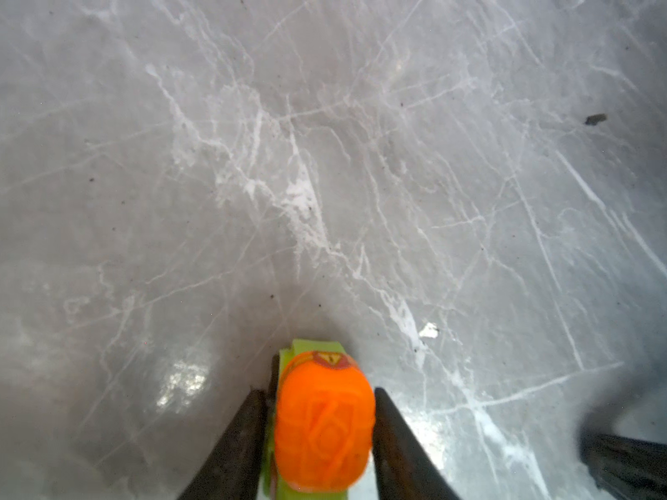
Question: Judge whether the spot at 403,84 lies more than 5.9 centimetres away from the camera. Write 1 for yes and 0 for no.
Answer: 1

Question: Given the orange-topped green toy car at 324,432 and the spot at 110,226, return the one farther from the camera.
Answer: spot at 110,226

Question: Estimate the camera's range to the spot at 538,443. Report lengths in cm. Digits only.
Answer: 12.2

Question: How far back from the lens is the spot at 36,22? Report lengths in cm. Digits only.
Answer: 8.8

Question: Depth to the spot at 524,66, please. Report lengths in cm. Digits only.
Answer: 12.4

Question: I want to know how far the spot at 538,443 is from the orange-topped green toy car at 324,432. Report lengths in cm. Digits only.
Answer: 10.6

